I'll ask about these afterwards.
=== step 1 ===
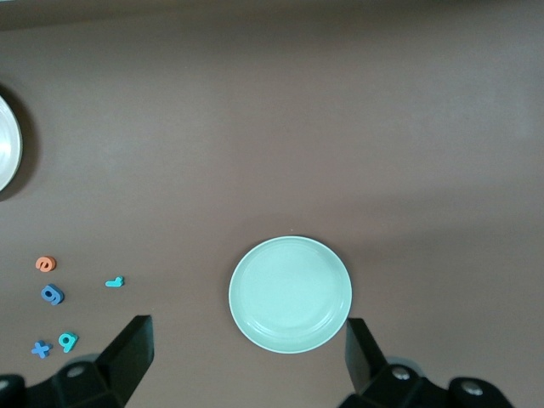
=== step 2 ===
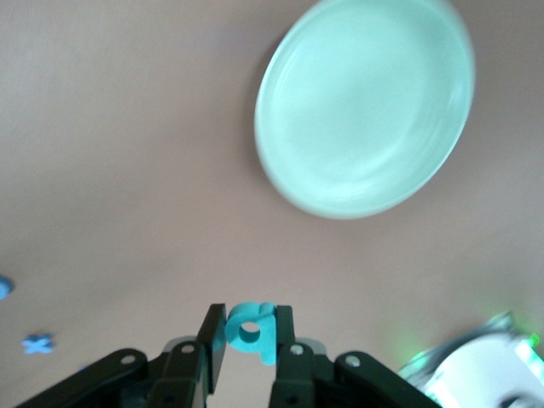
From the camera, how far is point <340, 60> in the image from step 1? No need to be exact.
503 mm

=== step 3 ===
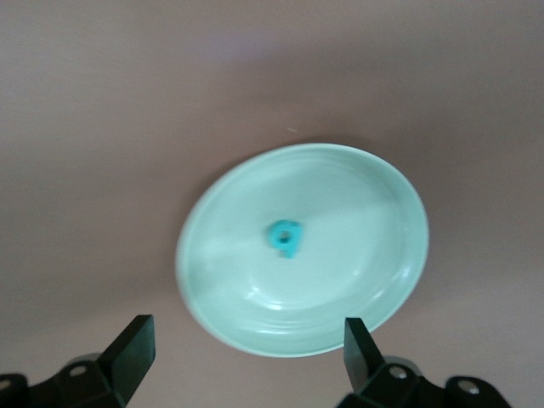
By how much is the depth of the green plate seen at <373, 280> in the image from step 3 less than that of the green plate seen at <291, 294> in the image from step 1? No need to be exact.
253 mm

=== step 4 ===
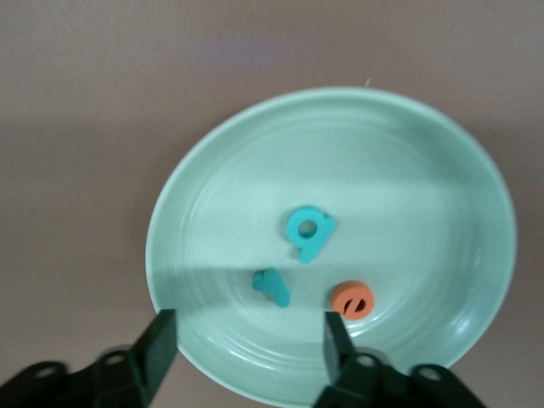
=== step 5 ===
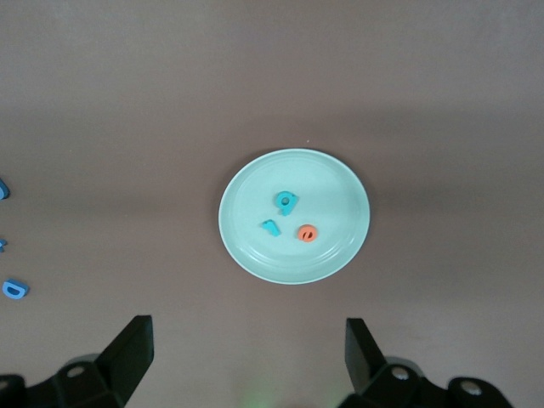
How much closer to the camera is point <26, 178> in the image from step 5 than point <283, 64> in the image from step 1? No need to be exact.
68 mm

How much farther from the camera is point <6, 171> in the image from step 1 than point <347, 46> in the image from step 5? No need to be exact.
129 mm

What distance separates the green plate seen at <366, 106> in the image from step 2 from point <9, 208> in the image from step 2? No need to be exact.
340 mm

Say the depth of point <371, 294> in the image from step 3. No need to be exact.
300 mm

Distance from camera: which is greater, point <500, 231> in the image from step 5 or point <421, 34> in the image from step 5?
point <500, 231> in the image from step 5

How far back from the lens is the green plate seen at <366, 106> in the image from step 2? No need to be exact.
305 mm

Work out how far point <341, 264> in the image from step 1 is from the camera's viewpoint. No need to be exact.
522 mm

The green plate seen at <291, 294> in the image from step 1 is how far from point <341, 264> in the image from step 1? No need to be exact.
101 mm

